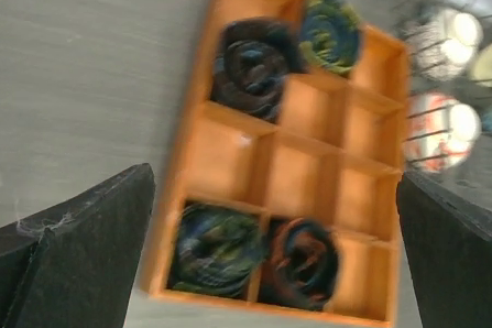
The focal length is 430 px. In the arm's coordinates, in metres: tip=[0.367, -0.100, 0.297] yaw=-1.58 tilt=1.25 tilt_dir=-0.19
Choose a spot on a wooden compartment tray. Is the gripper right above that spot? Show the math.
Wooden compartment tray: at (326, 165)
Where the gripper would land: (118, 232)
Error right in the image ~ 0.214 m
Error up in the image ~ 0.085 m
Image right, in the arm's axes = (cos(yaw), sin(yaw)) = (cos(-1.58), sin(-1.58)) = (-0.009, -1.000)
Image up, in the arm's axes = (-sin(yaw), cos(yaw)) = (1.000, -0.009)
Move = error right * image right + error up * image up = 0.214 * (-0.009, -1.000) + 0.085 * (1.000, -0.009) = (0.083, -0.215) m
New position = tip + move = (0.367, -0.100) + (0.083, -0.215) = (0.450, -0.315) m
Length of the move = sqrt(0.083**2 + (-0.215)**2) = 0.230 m
Lined up (within 0.02 m)? 0.230 >= 0.02, so no
